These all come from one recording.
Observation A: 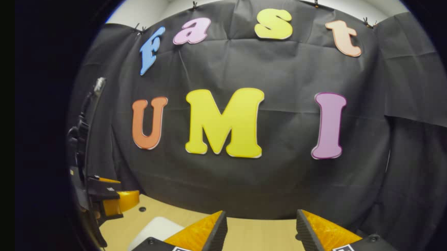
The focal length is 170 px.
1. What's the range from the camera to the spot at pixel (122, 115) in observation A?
The spot at pixel (122, 115) in observation A lies at roughly 38.7 inches from the camera.
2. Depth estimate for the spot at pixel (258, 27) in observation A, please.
The spot at pixel (258, 27) in observation A has a depth from the camera of 28.9 inches.
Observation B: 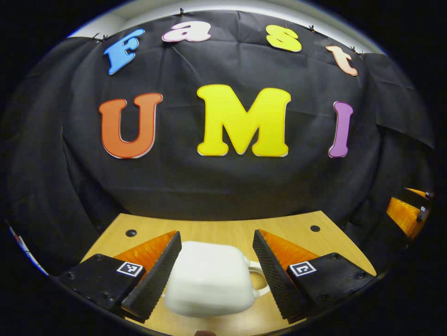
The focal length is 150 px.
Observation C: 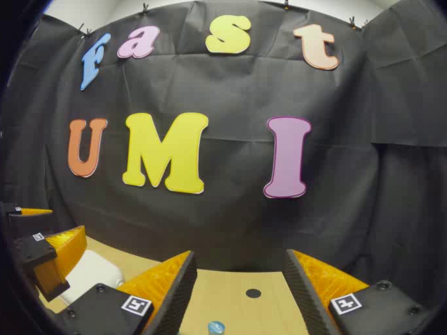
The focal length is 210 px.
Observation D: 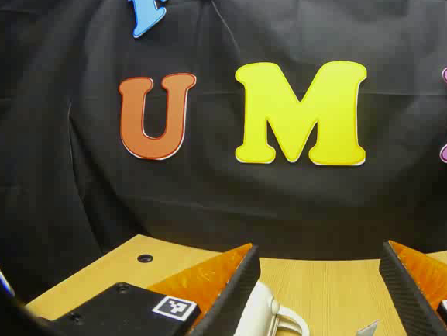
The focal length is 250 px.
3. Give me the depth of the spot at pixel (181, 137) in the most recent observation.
From where the picture was taken, the spot at pixel (181, 137) in the most recent observation is about 27.1 inches away.
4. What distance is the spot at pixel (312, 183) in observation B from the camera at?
The spot at pixel (312, 183) in observation B is at a depth of 22.3 inches.
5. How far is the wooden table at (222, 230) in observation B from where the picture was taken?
The z-distance from the camera to the wooden table at (222, 230) in observation B is 21.4 inches.
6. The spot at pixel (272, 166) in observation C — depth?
The distance between the lens and the spot at pixel (272, 166) in observation C is 29.1 inches.
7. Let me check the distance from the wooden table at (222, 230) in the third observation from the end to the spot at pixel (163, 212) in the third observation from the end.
The distance of the wooden table at (222, 230) in the third observation from the end from the spot at pixel (163, 212) in the third observation from the end is about 10.5 inches.
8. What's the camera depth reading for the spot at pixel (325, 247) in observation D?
The depth at the spot at pixel (325, 247) in observation D is 24.0 inches.
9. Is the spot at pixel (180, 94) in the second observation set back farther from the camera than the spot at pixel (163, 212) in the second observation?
no
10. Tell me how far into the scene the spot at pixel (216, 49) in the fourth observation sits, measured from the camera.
Judging by eye, the spot at pixel (216, 49) in the fourth observation is 24.3 inches from the camera.
